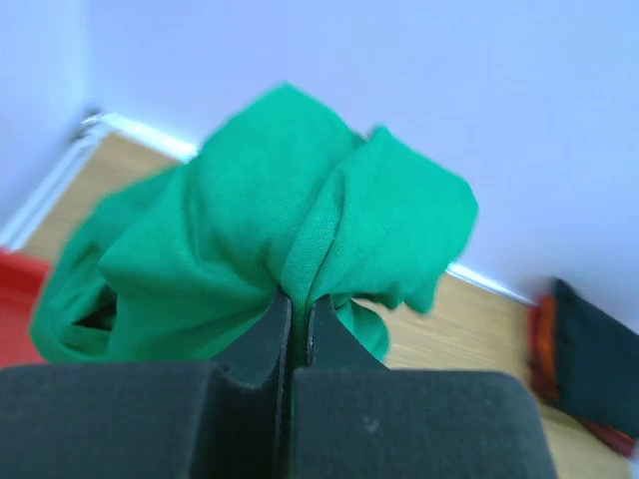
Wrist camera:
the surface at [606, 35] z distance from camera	438 millimetres
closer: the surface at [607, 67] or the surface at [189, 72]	the surface at [607, 67]
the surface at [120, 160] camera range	600 millimetres
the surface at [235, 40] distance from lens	515 millimetres
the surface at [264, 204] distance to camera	141 millimetres
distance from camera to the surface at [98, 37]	543 millimetres
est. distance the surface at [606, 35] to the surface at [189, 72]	530 millimetres
